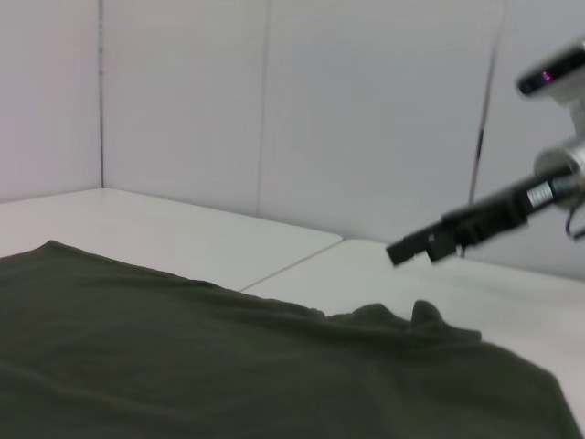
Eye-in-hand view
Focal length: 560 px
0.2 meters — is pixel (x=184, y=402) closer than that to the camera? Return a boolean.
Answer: false
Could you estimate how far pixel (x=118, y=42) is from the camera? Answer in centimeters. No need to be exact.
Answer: 107 centimeters
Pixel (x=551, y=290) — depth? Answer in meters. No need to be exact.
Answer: 0.73 meters
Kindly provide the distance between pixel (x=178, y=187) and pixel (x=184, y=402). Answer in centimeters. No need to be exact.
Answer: 70 centimeters
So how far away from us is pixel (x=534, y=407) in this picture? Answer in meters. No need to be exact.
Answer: 0.43 meters
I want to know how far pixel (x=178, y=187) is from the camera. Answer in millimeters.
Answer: 1074 millimeters
